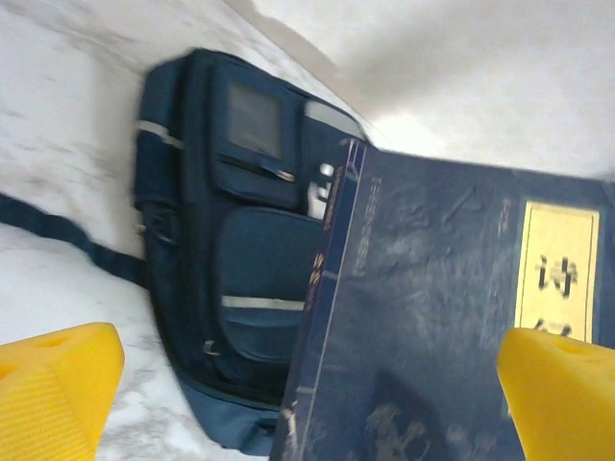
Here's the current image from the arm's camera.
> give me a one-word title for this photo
backpack
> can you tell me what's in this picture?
a dark blue backpack lies on a pale marbled surface, partly covered by a big dark blue book or folder with a cream label, with yellow gripper fingers at the edges.
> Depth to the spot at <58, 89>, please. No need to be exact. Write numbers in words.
Fourteen inches
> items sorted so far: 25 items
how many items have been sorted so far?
25 items have been sorted so far.
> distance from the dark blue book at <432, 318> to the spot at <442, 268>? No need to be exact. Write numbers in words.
One inch
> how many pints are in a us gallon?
8 pints
